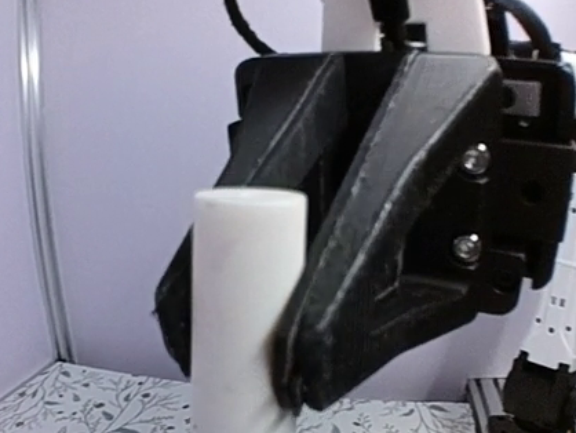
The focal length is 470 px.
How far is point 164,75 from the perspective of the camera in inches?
27.13

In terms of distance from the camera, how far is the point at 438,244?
10.5 cm

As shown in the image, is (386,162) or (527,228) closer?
(386,162)

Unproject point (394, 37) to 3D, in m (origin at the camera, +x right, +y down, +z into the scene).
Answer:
(0.030, -0.049, 0.121)

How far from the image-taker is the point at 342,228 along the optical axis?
66 millimetres

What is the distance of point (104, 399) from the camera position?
0.643m

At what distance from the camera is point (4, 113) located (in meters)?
0.680

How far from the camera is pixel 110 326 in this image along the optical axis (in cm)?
79.0

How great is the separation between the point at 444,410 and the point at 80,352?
0.659 meters

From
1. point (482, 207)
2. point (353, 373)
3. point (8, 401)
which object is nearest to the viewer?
point (353, 373)

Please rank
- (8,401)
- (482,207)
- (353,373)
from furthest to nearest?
1. (8,401)
2. (482,207)
3. (353,373)

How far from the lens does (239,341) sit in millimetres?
58

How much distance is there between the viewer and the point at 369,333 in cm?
6.8

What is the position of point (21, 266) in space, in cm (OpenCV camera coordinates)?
(-46.4, 8.5, 72.5)

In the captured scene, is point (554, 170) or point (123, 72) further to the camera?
point (123, 72)

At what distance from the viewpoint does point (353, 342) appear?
0.062 metres

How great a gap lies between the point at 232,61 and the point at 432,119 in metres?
0.630

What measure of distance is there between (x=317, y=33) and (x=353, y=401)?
1.736 ft

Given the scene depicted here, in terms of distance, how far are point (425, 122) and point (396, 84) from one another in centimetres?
1.4

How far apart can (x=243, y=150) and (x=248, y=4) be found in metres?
0.631

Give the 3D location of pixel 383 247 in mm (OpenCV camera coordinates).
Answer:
(14, 4, 66)

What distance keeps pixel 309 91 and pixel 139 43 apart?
68.1cm

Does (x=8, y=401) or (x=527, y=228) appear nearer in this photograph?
(x=527, y=228)
